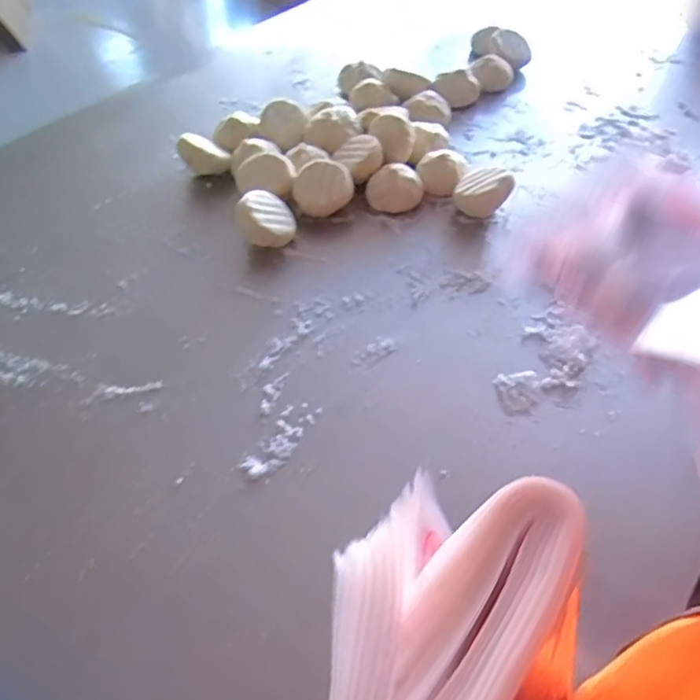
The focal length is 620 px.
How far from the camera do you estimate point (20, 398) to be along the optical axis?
645 millimetres

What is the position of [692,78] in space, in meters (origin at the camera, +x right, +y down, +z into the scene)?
(0.572, -0.454, 1.028)

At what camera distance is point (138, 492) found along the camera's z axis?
0.568m

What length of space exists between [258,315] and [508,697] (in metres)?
0.530

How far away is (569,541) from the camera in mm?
274

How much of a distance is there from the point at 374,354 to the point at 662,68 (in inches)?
31.85

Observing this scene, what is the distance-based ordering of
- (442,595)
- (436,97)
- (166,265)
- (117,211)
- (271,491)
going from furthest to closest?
(436,97), (117,211), (166,265), (271,491), (442,595)

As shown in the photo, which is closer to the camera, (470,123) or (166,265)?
(166,265)

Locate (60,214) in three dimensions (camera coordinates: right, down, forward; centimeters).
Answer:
(-40.2, -18.8, 85.5)

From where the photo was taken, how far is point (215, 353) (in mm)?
675

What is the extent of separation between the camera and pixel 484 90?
40.77 inches

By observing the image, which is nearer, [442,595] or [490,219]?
[442,595]

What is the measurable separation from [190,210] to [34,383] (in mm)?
324

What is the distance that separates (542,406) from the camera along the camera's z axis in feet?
2.032

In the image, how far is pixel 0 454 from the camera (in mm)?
607

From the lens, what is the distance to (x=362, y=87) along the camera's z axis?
3.219ft

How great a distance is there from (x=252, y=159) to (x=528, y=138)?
1.375ft

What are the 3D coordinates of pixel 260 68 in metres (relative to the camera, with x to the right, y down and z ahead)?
(-0.158, -0.498, 1.091)

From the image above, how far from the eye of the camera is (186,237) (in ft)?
2.654

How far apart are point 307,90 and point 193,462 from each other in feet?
2.424

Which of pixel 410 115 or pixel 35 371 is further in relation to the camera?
pixel 410 115

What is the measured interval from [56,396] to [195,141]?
424 mm

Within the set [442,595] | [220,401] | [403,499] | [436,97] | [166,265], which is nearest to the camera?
[442,595]
